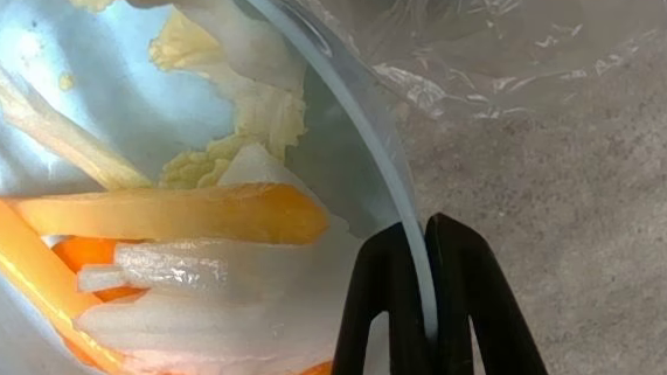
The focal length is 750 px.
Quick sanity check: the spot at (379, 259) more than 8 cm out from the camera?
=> yes
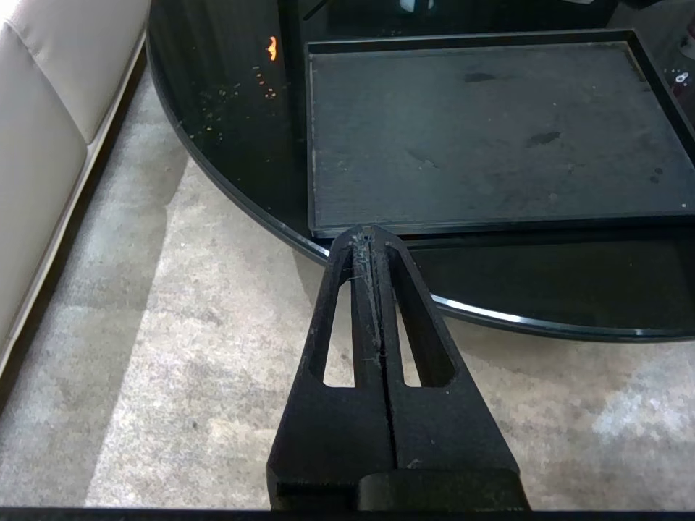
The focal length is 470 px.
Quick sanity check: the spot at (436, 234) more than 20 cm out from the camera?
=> yes
